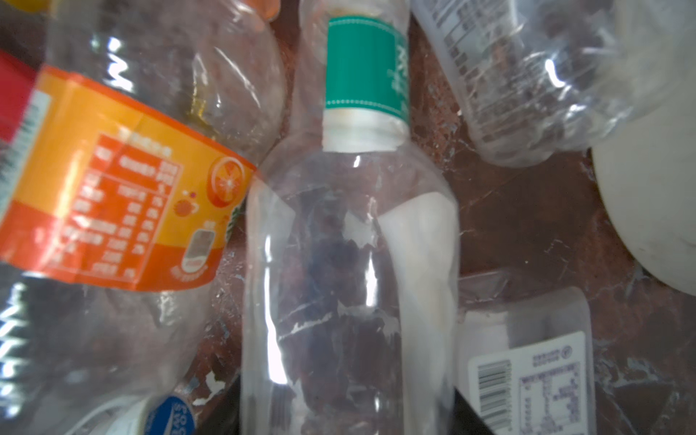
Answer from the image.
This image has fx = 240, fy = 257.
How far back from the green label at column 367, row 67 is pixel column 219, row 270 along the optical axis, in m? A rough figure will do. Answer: 0.04 m.
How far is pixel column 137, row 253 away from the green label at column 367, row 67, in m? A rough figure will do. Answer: 0.08 m.
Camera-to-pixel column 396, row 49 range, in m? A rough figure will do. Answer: 0.08 m.
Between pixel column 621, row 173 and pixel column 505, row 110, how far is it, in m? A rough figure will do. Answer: 0.10 m.
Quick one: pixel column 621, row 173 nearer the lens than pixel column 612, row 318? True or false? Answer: True.
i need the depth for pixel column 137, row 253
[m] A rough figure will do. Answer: 0.06 m.
